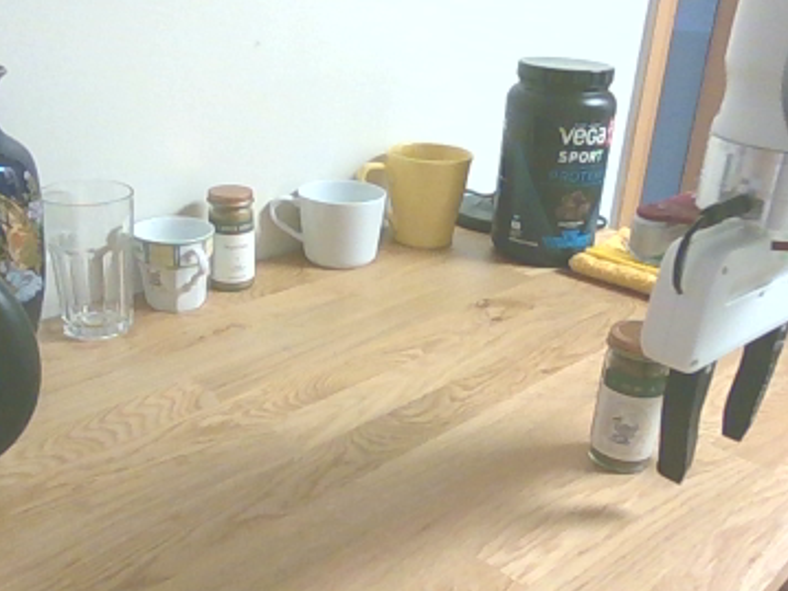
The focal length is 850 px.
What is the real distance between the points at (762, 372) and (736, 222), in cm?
15.2
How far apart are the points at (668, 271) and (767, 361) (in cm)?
16.4
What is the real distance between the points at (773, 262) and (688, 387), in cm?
9.3
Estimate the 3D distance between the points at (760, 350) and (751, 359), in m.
0.010
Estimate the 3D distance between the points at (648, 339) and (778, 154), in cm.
12.5
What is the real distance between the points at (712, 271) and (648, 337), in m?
0.054
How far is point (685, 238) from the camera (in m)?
0.469
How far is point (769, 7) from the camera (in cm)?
46.5
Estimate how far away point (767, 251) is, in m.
0.508
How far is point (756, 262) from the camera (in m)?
0.504
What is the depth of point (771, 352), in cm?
59.4
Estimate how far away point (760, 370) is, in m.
0.603
